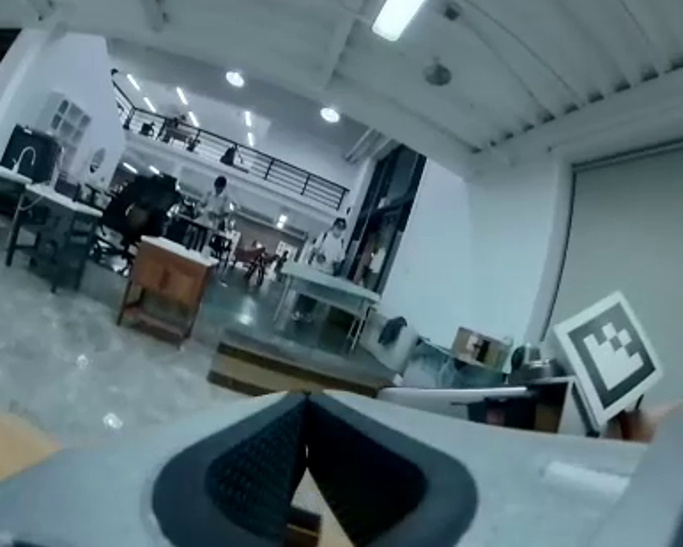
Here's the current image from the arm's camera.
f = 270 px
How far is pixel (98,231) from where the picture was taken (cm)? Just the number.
236.9
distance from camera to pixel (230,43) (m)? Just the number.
1.972
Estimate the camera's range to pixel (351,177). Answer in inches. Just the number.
222.8
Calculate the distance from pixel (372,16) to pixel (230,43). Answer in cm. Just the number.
153.6
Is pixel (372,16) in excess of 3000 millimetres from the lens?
no
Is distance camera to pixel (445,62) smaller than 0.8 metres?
no
